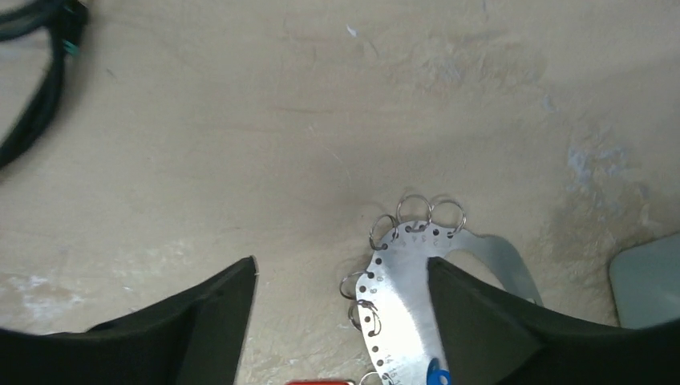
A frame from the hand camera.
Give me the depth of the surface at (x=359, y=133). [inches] It's about 8.6in away.
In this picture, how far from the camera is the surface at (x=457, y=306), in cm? Somewhere near 11.1cm.
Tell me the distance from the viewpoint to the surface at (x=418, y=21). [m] 0.219m, roughly.
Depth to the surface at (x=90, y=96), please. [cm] It's about 20.2cm away.
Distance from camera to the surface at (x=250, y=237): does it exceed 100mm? yes
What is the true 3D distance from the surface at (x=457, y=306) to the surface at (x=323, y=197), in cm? Looks like 12.1cm.
